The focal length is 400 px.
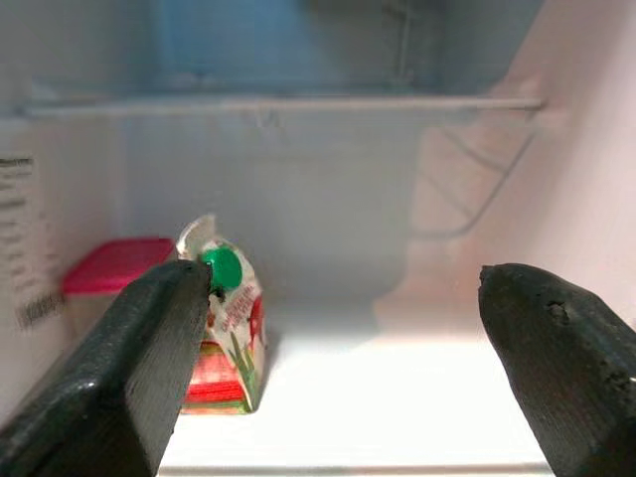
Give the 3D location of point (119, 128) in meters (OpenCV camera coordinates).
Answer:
(-0.173, -0.091, 0.348)

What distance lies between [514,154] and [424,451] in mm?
212

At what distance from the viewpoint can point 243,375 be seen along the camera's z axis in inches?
9.84

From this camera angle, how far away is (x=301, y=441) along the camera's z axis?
9.03 inches

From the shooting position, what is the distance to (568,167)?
23.3cm

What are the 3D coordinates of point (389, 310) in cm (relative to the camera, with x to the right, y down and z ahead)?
(6.3, 6.8, 35.5)

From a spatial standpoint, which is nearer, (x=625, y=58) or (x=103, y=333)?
(x=103, y=333)

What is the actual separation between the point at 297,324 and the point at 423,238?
0.14 meters

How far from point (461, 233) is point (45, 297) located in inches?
13.39

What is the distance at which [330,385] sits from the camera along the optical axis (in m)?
0.27

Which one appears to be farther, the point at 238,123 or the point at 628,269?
the point at 238,123

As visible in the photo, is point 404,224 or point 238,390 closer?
point 238,390

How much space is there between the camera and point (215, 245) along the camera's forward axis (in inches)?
9.69

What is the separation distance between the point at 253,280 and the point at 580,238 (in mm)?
202

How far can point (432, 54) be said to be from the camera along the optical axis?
460mm

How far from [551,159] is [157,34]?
426 millimetres

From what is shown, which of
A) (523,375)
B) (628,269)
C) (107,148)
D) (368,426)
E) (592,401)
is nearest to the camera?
(592,401)

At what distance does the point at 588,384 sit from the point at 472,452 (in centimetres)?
18.9

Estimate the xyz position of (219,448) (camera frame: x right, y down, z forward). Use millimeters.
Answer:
(-56, 121, 225)

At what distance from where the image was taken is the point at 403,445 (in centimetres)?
22.6

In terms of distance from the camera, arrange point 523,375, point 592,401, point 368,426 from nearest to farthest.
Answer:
point 592,401 < point 523,375 < point 368,426

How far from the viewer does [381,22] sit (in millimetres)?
451

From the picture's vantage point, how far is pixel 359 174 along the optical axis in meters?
0.37
